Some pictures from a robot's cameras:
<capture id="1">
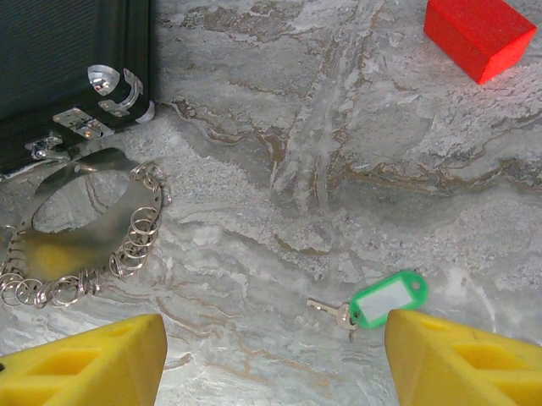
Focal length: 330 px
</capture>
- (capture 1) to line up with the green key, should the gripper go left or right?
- right
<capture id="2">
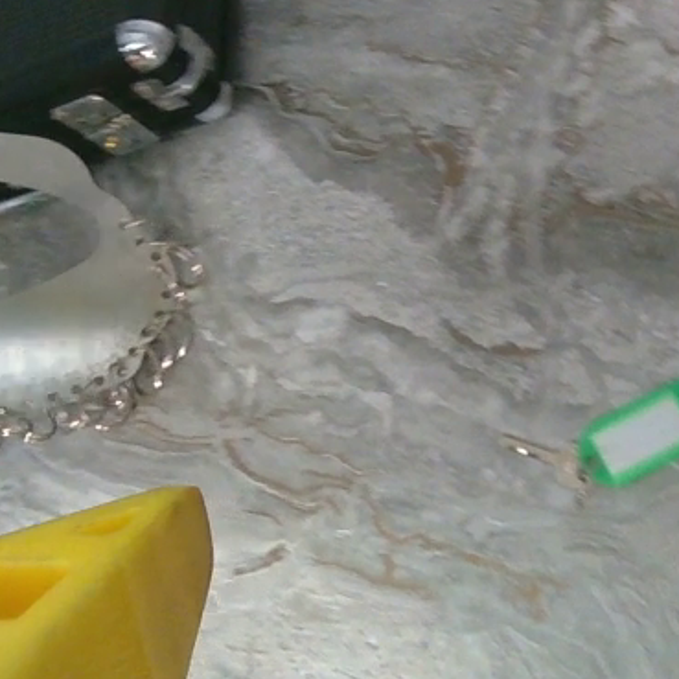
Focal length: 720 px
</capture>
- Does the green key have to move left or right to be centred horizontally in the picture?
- left
